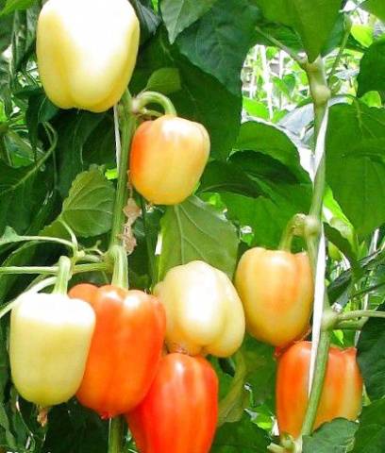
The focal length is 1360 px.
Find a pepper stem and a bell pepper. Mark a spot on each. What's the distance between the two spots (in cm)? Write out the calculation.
Pepper stem: pixel (153, 100), depth ≈ 117.4 cm
Bell pepper: pixel (120, 347), depth ≈ 105.1 cm
Offset across the image ≈ 20.4 cm
Depth offset = 117.4 − 105.1 = 12.3 cm
Total distance = √(offset across the image² + depth offset²) = √(20.4² + 12.3²) = 23.8 cm
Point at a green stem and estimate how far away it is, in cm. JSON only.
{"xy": [315, 226], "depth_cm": 118.0}
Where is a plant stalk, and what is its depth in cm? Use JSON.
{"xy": [123, 168], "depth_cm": 114.8}
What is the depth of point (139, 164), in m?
1.120
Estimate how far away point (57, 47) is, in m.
1.082
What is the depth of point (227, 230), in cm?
125.1
